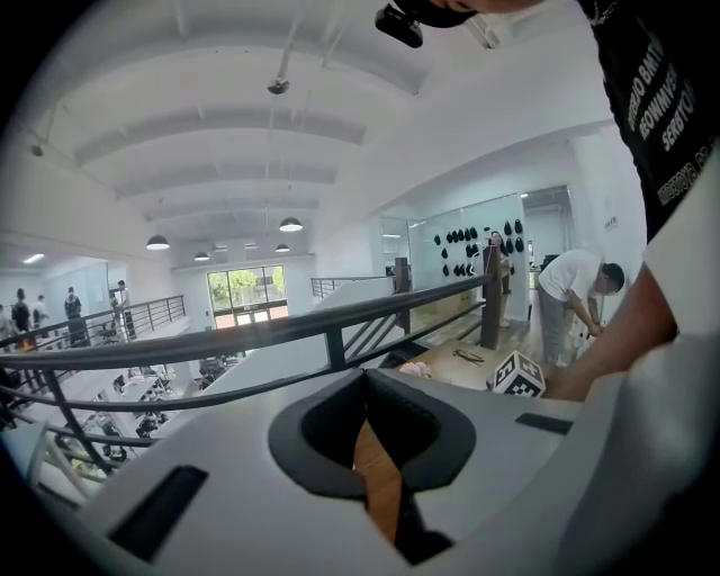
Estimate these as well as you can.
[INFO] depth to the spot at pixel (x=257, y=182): 348.1 cm
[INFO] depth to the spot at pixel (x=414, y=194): 230.9 cm
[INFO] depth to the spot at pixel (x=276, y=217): 534.6 cm
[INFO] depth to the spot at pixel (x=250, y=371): 168.1 cm
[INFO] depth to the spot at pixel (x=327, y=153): 311.8 cm
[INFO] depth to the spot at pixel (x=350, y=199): 352.4 cm
